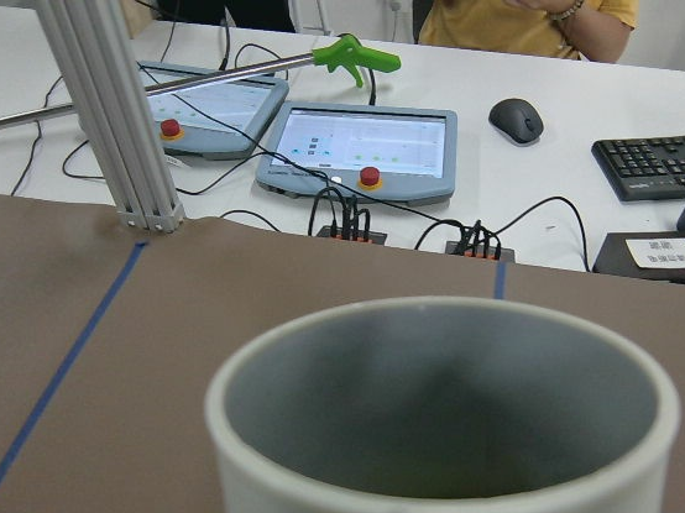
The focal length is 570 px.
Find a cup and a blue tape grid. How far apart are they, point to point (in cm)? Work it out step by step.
Cup: at (419, 444), depth ~ 13.4 cm
Blue tape grid: at (31, 420), depth ~ 50.1 cm
Difference across the image ~ 32.7 cm
Depth difference = 50.1 - 13.4 = 36.7 cm
Total distance = sqrt(difference across the image**2 + depth difference**2) = sqrt(32.7**2 + 36.7**2) = 49.2 cm
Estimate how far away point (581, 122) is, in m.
1.004
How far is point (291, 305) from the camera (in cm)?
59.1
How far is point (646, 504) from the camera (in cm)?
8.9
